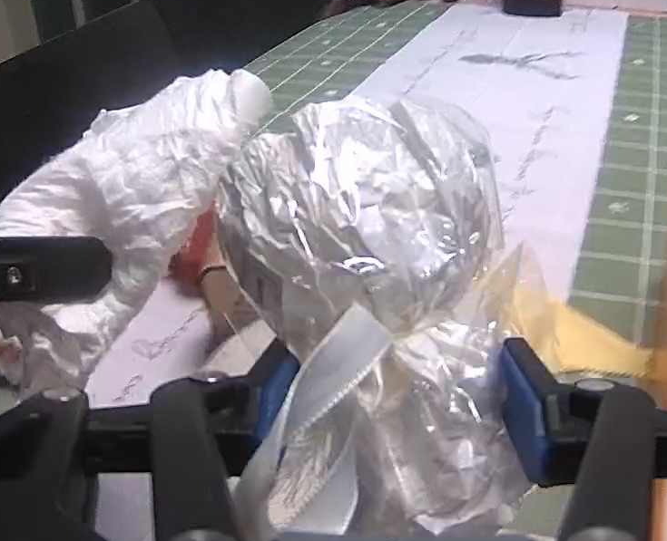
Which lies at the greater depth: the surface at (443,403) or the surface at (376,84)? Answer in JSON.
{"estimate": "surface at (376,84)"}
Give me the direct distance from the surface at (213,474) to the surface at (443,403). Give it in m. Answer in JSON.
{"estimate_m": 0.056}
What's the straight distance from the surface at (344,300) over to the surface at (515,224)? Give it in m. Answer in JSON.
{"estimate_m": 0.402}
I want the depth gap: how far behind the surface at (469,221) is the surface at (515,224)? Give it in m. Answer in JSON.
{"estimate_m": 0.369}
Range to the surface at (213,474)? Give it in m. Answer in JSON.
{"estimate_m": 0.075}
